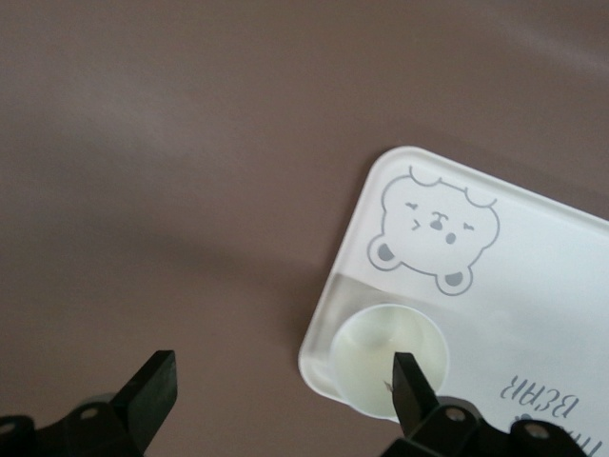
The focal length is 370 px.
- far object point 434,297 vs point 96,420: Point 434,297
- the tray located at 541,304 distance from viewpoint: 31.4 cm
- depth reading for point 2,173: 31.3 cm
